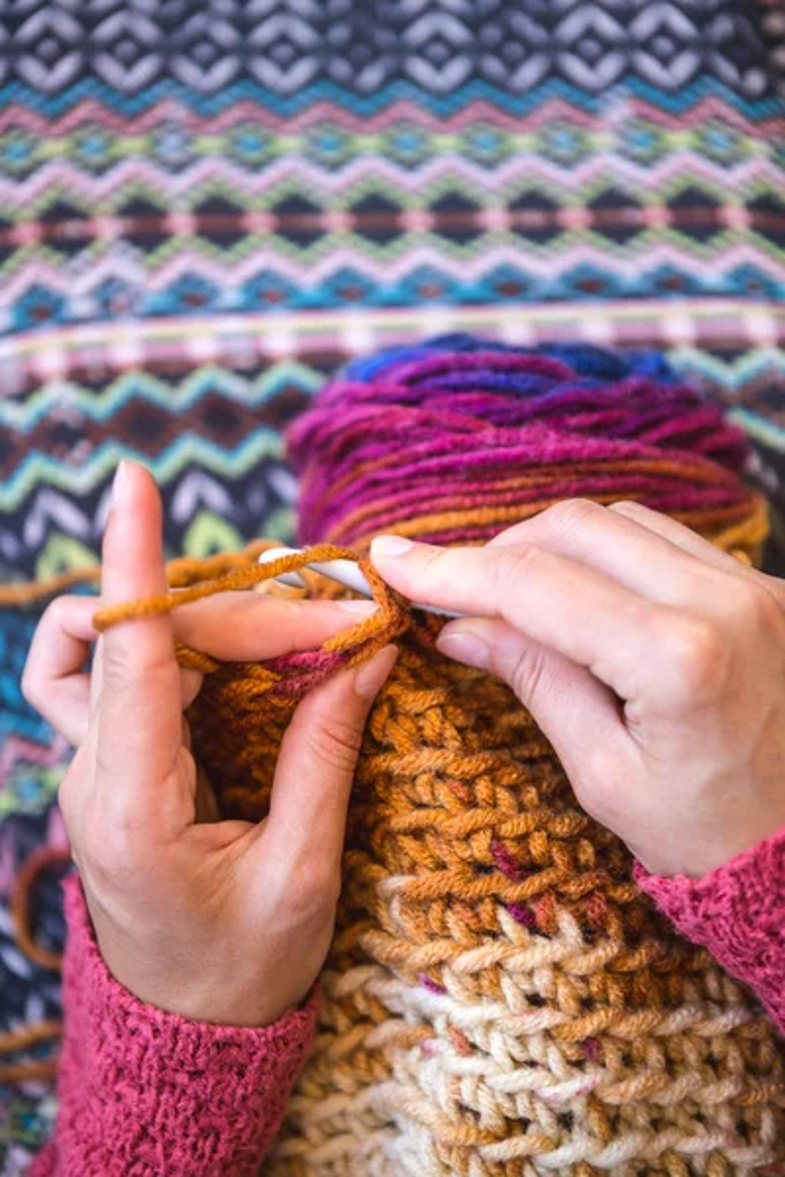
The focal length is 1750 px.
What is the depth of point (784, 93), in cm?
71.6
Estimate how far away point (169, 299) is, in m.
0.669
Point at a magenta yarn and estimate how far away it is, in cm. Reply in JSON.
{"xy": [505, 442], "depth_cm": 54.5}
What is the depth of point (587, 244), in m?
0.686
